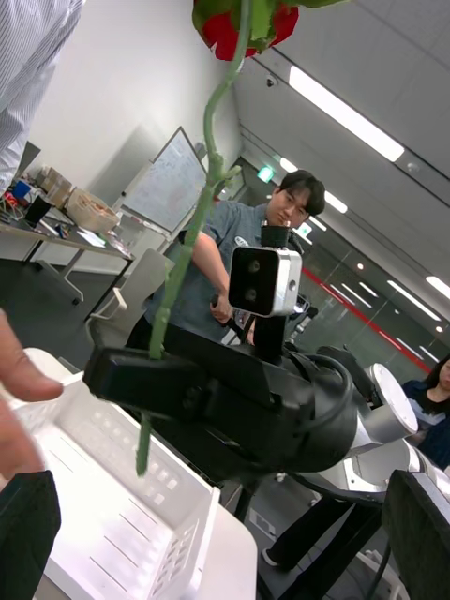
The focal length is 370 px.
Tell me: the point at [29, 215] or the point at [268, 293], which is nearer the camera?
[a] the point at [29, 215]
[b] the point at [268, 293]
b
Next: the point at [300, 430] or the point at [135, 26], which is closer to the camera?
[a] the point at [135, 26]
[b] the point at [300, 430]
b
What depth would a depth sensor at the camera report for the point at [225, 125]?
[a] 1450 cm
[b] 1020 cm
[c] 504 cm
[d] 717 cm
c
